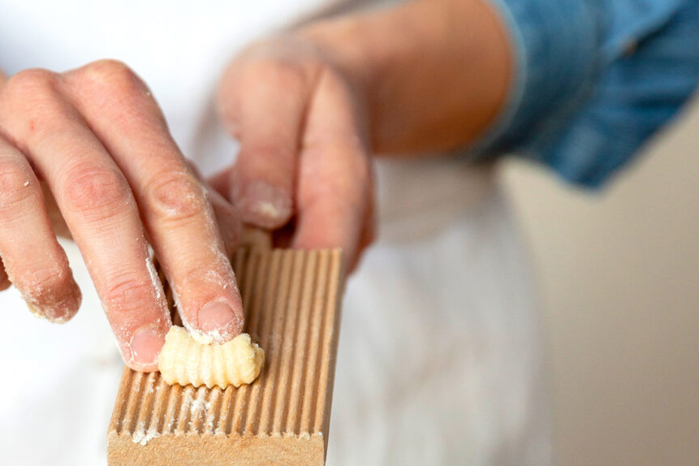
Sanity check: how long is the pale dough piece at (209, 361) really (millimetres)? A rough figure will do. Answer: 29
